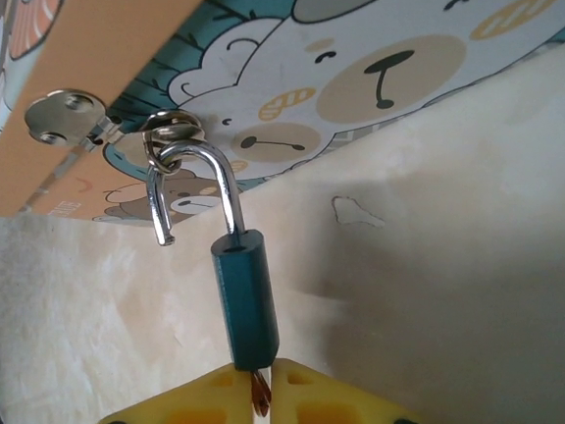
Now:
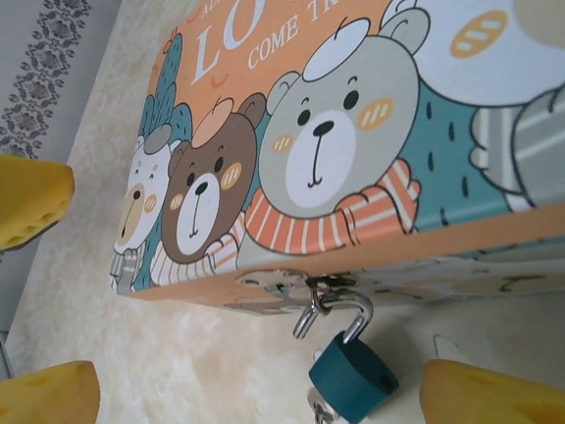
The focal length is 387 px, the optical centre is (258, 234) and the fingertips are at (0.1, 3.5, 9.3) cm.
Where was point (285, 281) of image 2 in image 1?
[88, 122]
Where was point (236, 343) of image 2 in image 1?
[151, 271]
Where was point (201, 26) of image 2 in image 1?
out of view
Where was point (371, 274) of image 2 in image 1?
[205, 102]
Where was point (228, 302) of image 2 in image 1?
[105, 207]
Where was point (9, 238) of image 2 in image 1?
out of view
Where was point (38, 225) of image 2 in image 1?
out of view
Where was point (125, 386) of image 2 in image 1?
[66, 349]
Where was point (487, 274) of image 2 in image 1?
[338, 63]
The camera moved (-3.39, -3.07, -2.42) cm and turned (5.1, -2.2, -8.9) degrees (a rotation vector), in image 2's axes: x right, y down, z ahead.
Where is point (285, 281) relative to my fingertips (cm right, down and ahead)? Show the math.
Match in image 1: (88, 122)
Lens distortion: small
Without the rotation = (88, 122) rotated by (-5.1, 2.2, 8.9) degrees = (125, 137)
Disparity in x = 125 - 285 = -160 px
Pixels from centre = 125 - 258 = -133 px
Depth = (focal length × move right - pixels from centre × move ahead) / disparity = (387 × (-3.39) - (-133) × (-2.42)) / (-160) = (-1311.93 - 321.86) / (-160) = -1633.79 / (-160) = 10.2 cm
Right of the camera = (x - centre x) × depth / focal length = (285 - 258) × 10.2 / 387 = 0.7 cm
Down from the camera = (y - centre y) × depth / focal length = (281 - 234) × 10.2 / 387 = 1.2 cm
Offset = (right, down, depth) - fingertips = (0.7, 1.2, 10.2) - (0.1, 3.5, 9.3) = (0.6, -2.3, 0.9) cm
Between the fingers? no
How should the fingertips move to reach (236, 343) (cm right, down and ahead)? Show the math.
Match in image 1: (151, 271)
Lens distortion: small
Without the rotation = (151, 271) rotated by (-5.1, 2.2, 8.9) degrees = (159, 289)
Disparity in x = 159 - 236 = -77 px
Pixels from centre = 159 - 258 = -99 px
Depth = (focal length × move right - pixels from centre × move ahead) / disparity = (387 × (-3.39) - (-99) × (-2.42)) / (-77) = (-1311.93 - 239.58) / (-77) = -1551.51 / (-77) = 20.1 cm
Right of the camera = (x - centre x) × depth / focal length = (236 - 258) × 20.1 / 387 = -1.1 cm
Down from the camera = (y - centre y) × depth / focal length = (343 - 234) × 20.1 / 387 = 5.7 cm
Offset = (right, down, depth) - fingertips = (-1.1, 5.7, 20.1) - (0.1, 3.5, 9.3) = (-1.2, 2.2, 10.8) cm
Between the fingers? no
